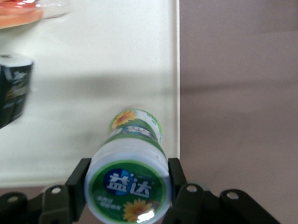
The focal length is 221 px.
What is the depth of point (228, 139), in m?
0.282
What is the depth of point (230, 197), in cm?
9.7
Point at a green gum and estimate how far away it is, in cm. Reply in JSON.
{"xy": [129, 184], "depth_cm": 12.7}
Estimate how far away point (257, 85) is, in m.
0.266
